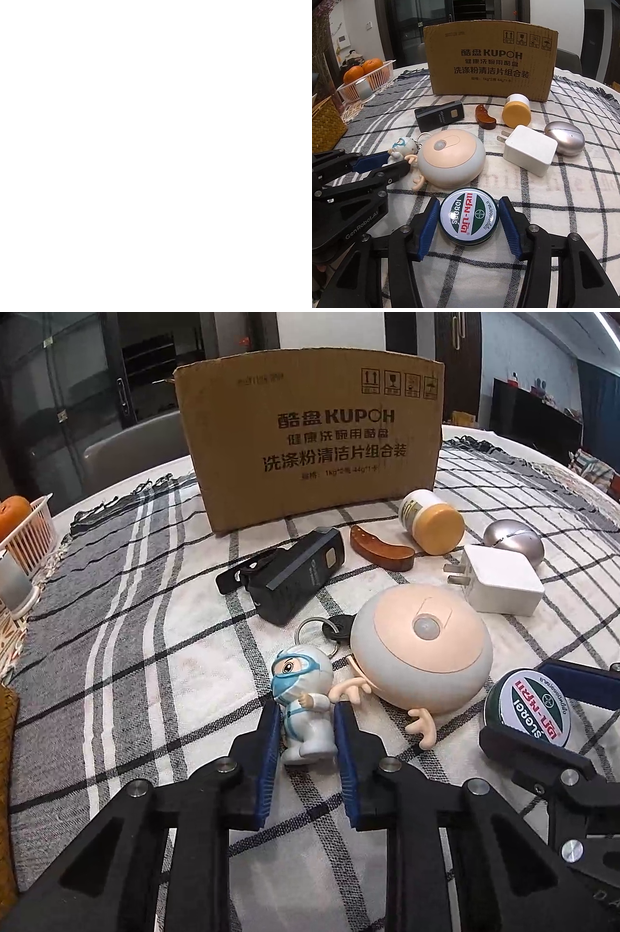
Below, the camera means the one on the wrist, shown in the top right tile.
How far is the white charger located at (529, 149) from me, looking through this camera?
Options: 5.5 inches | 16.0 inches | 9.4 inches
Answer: 5.5 inches
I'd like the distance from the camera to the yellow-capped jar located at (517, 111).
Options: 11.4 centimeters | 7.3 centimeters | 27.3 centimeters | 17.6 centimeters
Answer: 17.6 centimeters
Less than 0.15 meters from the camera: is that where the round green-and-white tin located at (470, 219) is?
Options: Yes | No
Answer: Yes
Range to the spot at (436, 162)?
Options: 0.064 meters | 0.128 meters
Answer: 0.128 meters
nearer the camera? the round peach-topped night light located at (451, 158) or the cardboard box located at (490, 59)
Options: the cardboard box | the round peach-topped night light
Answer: the round peach-topped night light
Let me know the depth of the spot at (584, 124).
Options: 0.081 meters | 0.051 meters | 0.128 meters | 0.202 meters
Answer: 0.202 meters
